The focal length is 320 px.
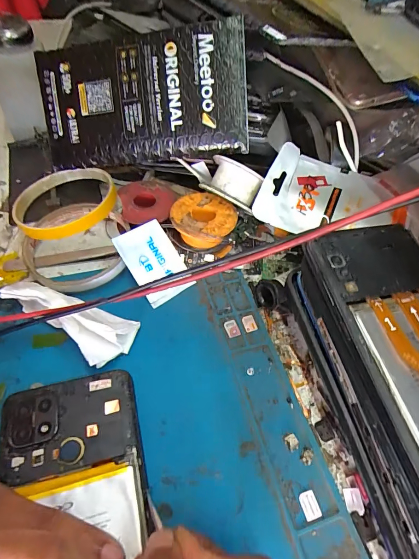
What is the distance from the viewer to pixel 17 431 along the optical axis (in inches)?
7.07

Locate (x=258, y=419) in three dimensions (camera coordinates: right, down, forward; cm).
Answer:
(3.1, 8.7, 20.1)

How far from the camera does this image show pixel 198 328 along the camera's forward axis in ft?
0.776

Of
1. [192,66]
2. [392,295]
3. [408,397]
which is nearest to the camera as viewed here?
[408,397]

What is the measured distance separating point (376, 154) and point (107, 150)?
23.1cm

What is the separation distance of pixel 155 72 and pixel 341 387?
10.51 inches

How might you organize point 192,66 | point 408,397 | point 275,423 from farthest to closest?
point 192,66 → point 275,423 → point 408,397

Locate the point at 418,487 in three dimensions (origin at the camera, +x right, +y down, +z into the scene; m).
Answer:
(0.086, 0.086, 0.133)

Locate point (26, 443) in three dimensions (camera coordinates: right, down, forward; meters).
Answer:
(-0.100, 0.089, 0.177)

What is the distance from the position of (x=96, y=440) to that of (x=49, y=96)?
0.900 ft

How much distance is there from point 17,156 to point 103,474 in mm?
310

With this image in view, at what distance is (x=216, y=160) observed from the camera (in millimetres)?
273

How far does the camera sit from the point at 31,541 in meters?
0.129

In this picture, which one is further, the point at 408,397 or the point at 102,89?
the point at 102,89

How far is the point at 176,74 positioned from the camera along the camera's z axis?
25.3 centimetres

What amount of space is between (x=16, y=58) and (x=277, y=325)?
1.088ft

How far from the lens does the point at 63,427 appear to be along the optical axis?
18.4 cm

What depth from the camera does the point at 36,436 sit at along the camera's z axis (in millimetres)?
179

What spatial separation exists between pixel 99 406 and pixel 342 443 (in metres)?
0.148

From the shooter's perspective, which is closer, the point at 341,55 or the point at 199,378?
the point at 199,378

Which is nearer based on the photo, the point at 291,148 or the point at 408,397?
the point at 408,397

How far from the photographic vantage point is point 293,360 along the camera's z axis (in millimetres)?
227

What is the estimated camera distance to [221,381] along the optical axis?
0.215 meters
